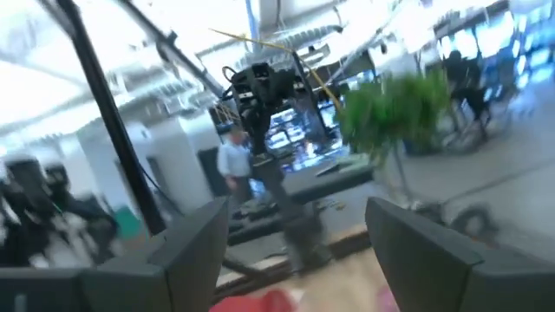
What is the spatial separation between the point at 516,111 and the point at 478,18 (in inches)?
59.59

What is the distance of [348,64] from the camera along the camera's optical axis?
4.752 meters

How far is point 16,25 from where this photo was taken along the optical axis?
2724mm

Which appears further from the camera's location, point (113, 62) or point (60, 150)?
point (60, 150)

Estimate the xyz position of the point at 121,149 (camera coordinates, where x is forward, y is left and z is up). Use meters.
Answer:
(0.741, 0.405, 0.022)

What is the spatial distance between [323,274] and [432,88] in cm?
51.2

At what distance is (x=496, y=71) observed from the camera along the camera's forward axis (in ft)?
13.357

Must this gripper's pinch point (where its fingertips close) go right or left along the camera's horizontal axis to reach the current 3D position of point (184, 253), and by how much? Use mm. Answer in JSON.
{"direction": "left", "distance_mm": 31}

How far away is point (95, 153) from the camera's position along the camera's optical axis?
178.42 inches

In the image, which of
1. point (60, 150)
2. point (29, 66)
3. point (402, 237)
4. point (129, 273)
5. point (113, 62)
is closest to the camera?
point (129, 273)

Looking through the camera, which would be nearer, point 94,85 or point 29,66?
point 94,85

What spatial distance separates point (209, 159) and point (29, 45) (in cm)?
264.1

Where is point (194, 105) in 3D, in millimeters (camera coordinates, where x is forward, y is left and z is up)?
(4770, 1360, 894)

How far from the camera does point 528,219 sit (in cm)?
206.0

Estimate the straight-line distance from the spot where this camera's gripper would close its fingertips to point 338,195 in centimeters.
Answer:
104.6

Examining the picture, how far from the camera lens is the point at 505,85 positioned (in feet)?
13.320

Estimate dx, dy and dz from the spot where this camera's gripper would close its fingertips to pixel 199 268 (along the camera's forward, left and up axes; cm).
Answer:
(-3.5, 3.0, -1.1)

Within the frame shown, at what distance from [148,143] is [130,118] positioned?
1.641 ft

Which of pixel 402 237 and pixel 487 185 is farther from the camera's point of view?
pixel 487 185

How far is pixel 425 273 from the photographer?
0.072m

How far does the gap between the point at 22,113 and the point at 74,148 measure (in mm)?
784

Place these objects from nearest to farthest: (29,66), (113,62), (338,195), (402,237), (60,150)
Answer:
1. (402,237)
2. (338,195)
3. (29,66)
4. (113,62)
5. (60,150)

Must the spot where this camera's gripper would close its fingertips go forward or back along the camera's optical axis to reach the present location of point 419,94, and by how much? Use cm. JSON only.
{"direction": "forward", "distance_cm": 39.7}

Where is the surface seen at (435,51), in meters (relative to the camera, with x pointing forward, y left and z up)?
(4.375, -2.525, 1.671)

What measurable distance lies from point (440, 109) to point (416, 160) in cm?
447.5

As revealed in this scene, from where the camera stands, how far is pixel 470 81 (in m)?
4.164

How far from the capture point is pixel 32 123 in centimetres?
417.5
